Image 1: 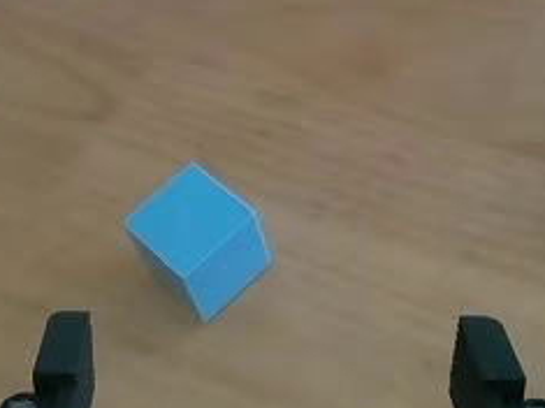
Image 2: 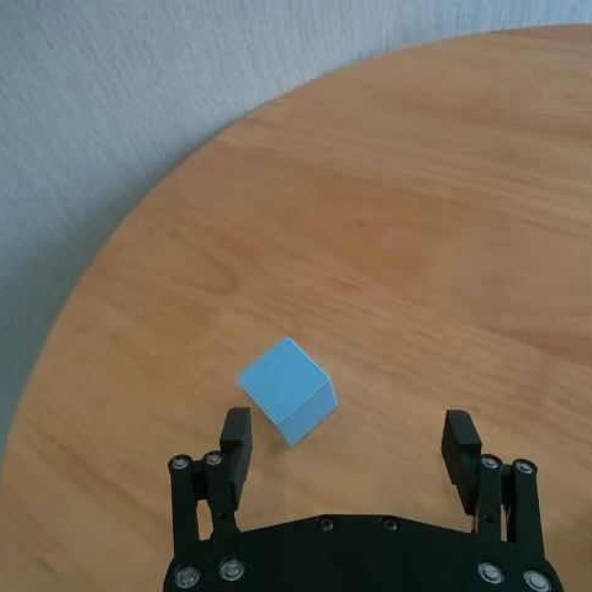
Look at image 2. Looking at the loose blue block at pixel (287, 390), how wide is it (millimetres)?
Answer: ~31 mm
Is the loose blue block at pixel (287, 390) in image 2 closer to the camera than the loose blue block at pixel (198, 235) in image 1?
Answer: yes
